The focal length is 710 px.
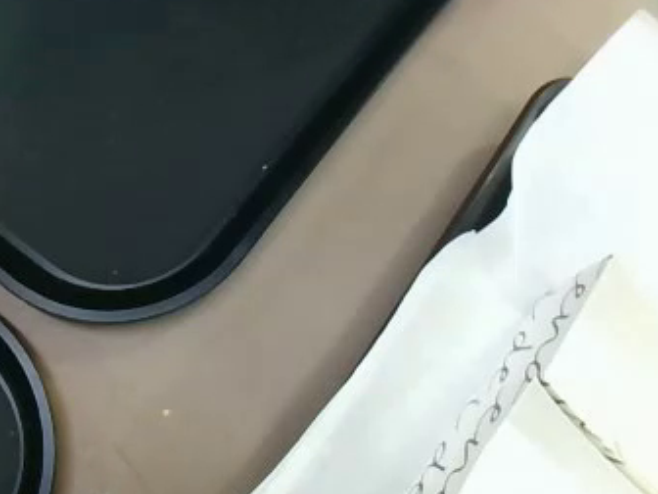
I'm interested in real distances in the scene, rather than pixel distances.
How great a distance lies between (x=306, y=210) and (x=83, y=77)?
10.3cm

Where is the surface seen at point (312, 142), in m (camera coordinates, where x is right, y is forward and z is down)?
(-0.006, 0.268, -0.040)

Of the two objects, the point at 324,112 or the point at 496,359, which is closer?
the point at 496,359

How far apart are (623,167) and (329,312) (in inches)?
5.08

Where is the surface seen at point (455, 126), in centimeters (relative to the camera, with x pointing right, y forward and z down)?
(5.1, 28.1, -4.9)

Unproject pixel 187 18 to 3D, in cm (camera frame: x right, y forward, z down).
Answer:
(-5.7, 27.6, -9.4)

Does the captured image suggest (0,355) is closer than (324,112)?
Yes

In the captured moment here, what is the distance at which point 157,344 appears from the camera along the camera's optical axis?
24.3cm

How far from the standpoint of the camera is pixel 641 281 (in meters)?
0.26

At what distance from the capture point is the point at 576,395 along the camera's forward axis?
0.775 feet

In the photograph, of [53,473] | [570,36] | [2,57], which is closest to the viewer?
[53,473]

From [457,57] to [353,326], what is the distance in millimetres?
123

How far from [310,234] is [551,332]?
0.09 metres

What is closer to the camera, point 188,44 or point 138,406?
point 138,406

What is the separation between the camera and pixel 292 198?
0.26m

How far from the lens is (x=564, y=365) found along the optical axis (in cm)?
23.8

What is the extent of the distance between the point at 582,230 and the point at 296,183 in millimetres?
108

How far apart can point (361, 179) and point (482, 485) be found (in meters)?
0.12

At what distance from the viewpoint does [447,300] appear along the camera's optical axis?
0.23 metres

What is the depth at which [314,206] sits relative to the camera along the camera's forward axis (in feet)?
0.86

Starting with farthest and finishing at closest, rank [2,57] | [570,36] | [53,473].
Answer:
[570,36] → [2,57] → [53,473]

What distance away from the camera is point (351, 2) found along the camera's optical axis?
288 millimetres

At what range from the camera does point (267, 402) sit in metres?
0.24
